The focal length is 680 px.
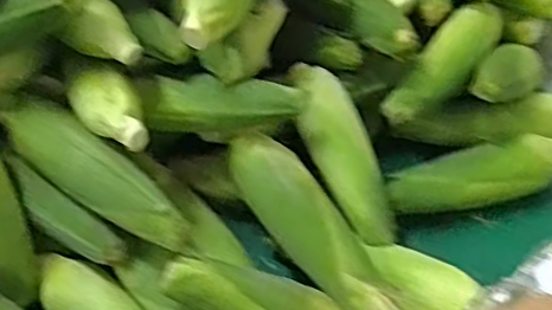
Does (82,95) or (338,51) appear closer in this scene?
(82,95)

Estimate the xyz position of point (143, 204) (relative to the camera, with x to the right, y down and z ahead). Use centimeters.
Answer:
(-11.9, 4.4, 62.0)

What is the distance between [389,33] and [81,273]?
39.4 centimetres

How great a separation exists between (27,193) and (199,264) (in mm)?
187

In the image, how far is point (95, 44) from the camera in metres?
0.622

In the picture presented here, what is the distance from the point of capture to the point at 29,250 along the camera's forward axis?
2.244ft

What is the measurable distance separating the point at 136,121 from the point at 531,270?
1.191 feet

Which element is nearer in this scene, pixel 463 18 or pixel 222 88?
pixel 222 88

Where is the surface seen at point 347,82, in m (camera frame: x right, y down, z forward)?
(0.083, -0.085, 0.787)

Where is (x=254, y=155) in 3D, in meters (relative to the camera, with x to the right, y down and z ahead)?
(-0.022, 0.000, 0.691)

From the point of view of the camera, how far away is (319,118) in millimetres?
712

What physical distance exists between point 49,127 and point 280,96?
0.223 metres

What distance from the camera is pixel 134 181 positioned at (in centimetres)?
62.1

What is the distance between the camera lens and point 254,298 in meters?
0.625

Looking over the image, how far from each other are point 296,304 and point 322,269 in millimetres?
40

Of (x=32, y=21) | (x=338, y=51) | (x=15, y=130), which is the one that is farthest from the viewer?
(x=338, y=51)

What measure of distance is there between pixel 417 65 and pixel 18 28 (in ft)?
1.362

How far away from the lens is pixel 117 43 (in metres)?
0.632

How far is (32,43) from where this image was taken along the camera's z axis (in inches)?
25.26

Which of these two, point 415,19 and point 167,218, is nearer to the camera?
point 167,218

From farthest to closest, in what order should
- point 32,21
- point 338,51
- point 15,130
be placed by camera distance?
point 338,51
point 15,130
point 32,21

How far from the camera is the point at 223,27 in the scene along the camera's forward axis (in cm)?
64.6

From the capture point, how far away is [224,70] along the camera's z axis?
26.64 inches
